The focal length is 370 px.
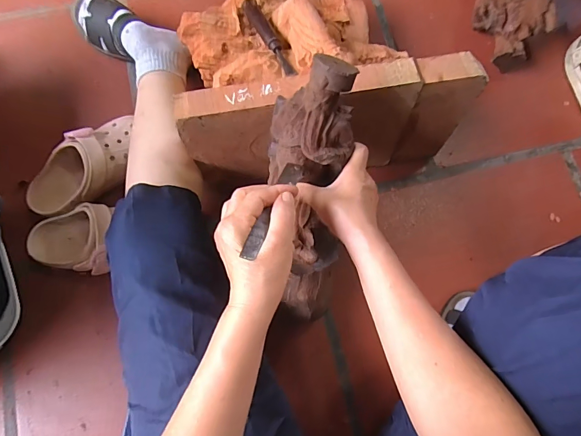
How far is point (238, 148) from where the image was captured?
0.53 metres

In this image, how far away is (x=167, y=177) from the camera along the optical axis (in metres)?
0.52

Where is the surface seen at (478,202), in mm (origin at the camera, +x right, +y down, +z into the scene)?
(350, -30, 669)

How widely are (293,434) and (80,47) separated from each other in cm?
79.1

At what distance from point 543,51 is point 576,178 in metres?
0.26

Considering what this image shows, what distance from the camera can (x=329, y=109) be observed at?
39.7 cm

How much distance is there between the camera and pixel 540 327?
0.850ft

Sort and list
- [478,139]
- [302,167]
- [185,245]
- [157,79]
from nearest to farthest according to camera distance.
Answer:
1. [302,167]
2. [185,245]
3. [157,79]
4. [478,139]

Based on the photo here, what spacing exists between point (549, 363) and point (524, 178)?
53.0 cm

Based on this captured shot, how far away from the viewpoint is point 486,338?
295 mm

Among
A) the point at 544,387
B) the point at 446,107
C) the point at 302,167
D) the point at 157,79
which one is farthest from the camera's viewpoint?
the point at 157,79

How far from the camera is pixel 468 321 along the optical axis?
0.32 m

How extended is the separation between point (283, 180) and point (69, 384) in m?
0.51

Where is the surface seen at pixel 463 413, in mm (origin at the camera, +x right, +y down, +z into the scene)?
(126, 141, 261)

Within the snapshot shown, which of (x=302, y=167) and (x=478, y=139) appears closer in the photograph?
(x=302, y=167)

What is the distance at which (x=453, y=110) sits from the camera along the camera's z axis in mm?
537

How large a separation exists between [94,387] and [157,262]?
324 mm

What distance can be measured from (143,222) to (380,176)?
410 millimetres

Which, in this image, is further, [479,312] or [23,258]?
[23,258]

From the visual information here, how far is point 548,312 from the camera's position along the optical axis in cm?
25.6

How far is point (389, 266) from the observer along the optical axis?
34.6 centimetres

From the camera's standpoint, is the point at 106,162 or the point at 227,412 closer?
the point at 227,412

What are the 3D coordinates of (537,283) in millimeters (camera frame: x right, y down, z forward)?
(186, 49, 268)
